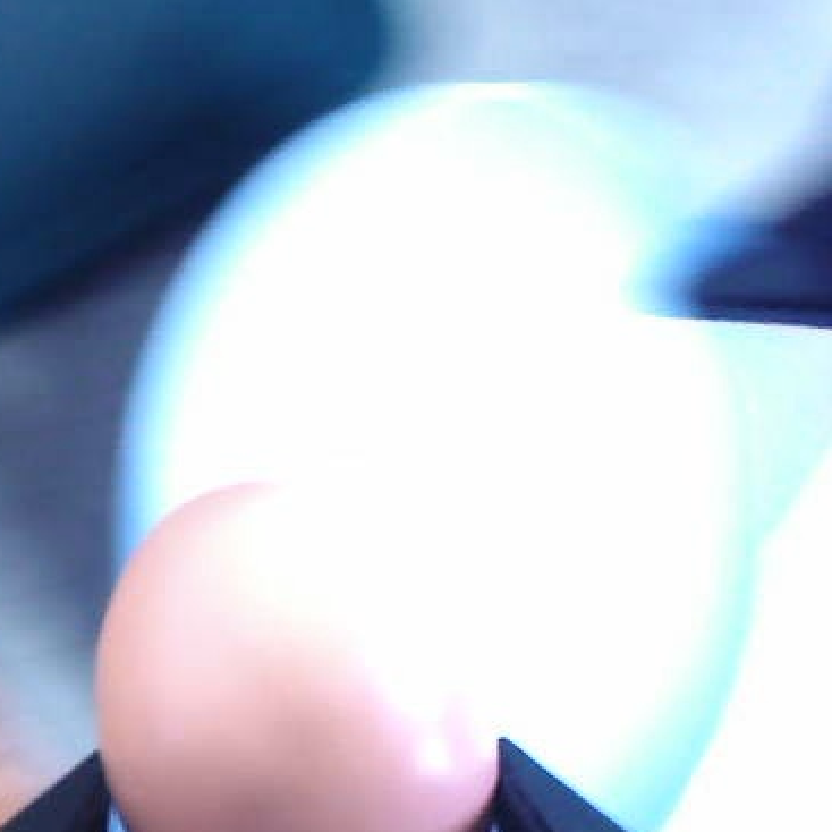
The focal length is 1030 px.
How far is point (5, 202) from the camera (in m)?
0.263
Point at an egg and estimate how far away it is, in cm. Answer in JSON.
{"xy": [300, 746], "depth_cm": 9.5}
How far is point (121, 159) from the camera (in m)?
0.280
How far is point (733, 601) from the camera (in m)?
0.342
